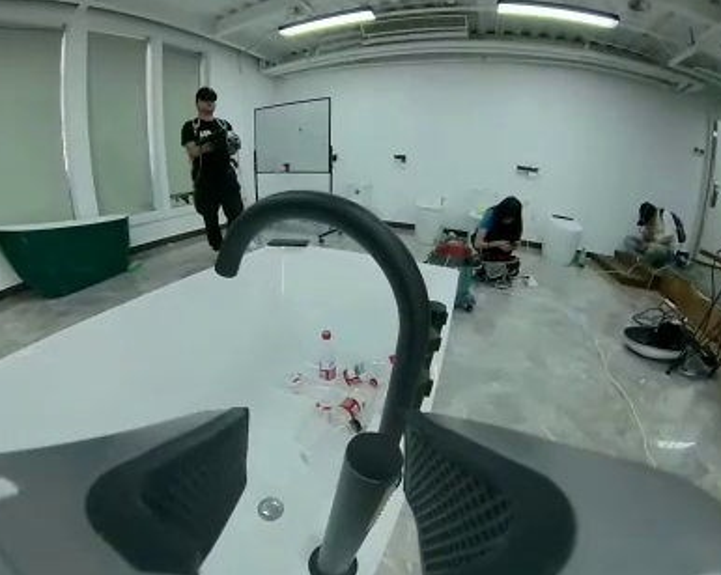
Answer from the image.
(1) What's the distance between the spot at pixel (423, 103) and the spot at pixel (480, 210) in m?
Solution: 1.74
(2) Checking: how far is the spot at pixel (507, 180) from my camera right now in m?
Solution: 3.61
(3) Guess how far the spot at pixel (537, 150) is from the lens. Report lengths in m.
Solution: 3.33
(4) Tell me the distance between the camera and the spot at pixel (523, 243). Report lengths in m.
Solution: 3.81
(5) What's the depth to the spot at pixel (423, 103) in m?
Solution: 3.59
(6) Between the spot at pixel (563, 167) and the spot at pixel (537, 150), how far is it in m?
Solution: 0.42
